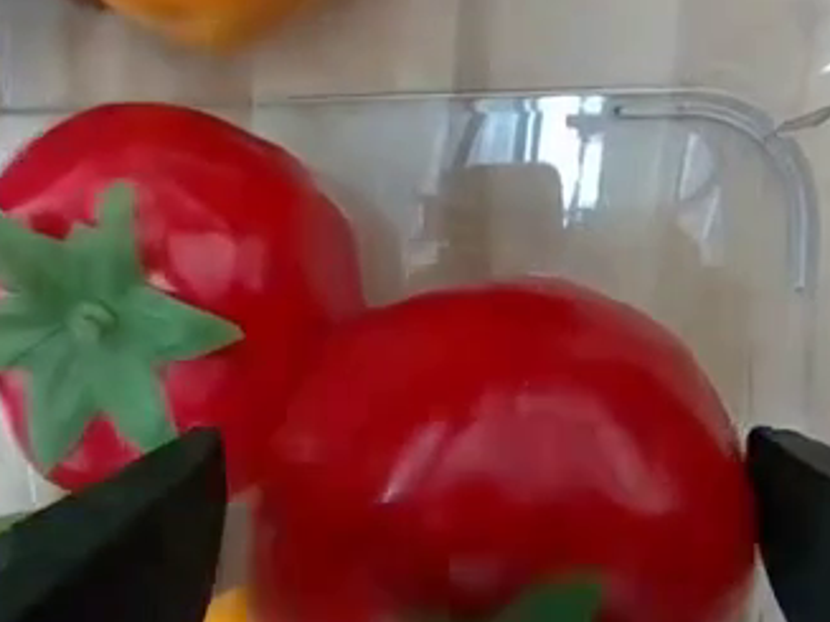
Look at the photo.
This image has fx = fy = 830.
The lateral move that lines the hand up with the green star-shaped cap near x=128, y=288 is 5.3 centimeters left.
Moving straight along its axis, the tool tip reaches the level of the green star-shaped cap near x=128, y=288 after 1.9 centimeters.
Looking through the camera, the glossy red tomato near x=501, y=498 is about 9.5 centimeters away.
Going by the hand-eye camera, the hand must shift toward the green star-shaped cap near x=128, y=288 up.
